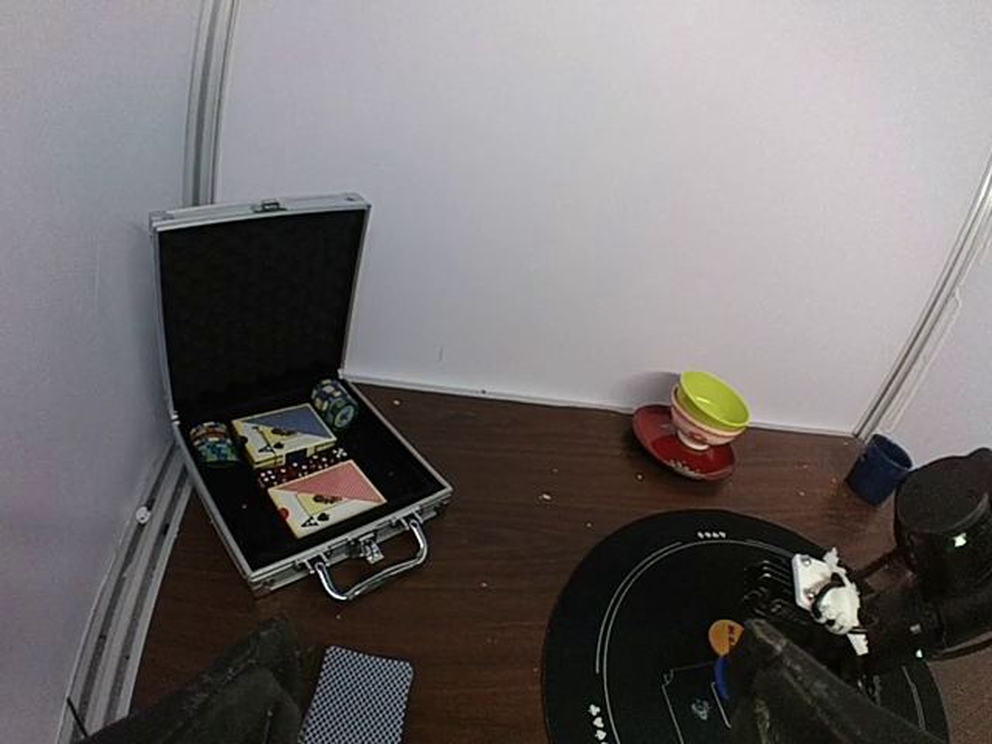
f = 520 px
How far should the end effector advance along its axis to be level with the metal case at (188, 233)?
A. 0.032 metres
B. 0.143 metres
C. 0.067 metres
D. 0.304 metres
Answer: D. 0.304 metres
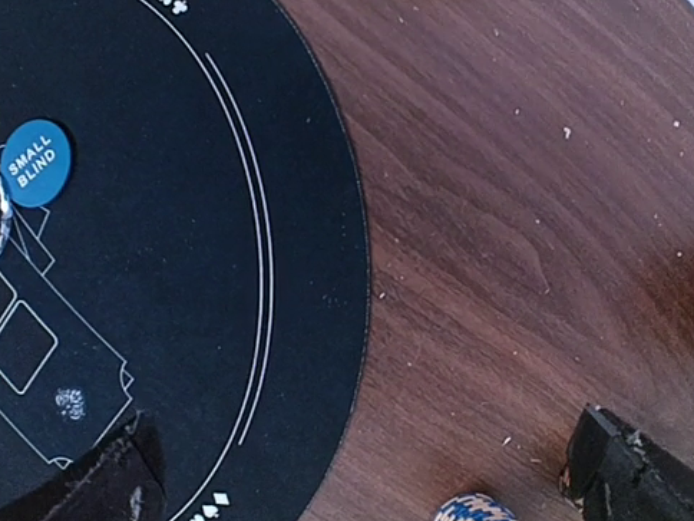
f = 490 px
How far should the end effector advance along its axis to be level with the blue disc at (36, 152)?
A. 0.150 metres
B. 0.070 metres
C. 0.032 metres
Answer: A. 0.150 metres
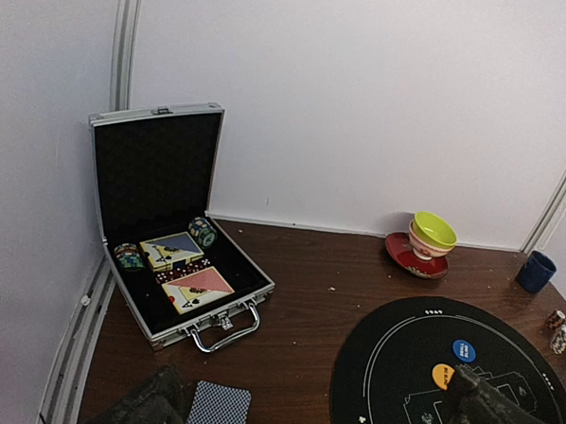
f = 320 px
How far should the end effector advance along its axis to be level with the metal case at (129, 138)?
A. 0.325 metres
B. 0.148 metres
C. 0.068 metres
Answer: A. 0.325 metres
